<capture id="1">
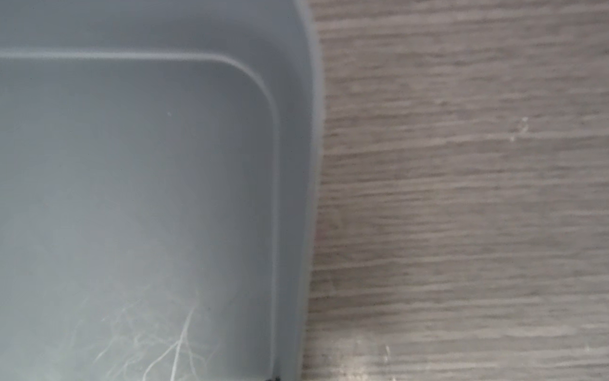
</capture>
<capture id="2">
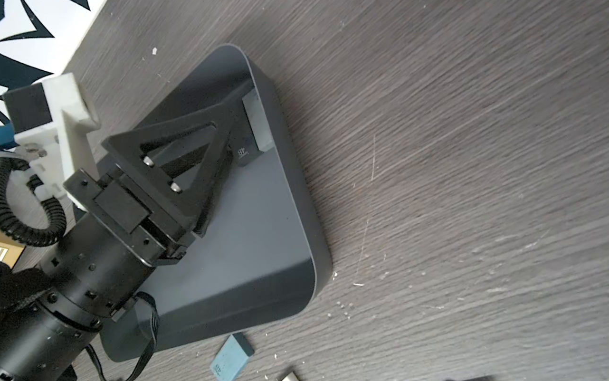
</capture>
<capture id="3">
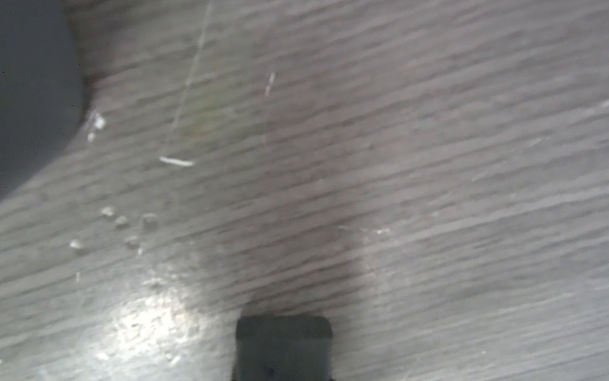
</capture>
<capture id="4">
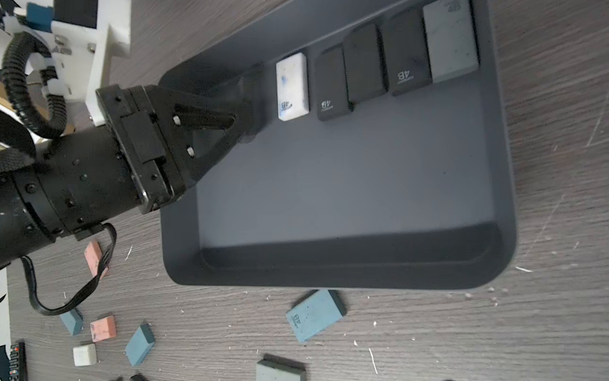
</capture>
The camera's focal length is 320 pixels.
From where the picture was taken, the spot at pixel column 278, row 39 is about 26cm away.
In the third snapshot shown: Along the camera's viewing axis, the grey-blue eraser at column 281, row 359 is 8cm out.
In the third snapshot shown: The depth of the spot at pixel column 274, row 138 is 7cm.
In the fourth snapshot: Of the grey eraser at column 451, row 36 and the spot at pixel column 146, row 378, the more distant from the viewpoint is the spot at pixel column 146, row 378.
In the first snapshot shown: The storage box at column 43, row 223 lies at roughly 9cm from the camera.
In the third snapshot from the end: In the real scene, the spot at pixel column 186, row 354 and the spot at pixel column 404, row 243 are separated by 25cm, point to point.
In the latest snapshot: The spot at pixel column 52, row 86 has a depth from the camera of 20cm.
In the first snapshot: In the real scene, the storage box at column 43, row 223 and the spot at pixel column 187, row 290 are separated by 4cm, point to point.
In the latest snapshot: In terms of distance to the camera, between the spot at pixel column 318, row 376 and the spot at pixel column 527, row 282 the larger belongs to the spot at pixel column 318, row 376.
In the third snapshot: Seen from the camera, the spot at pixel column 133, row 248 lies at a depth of 8cm.
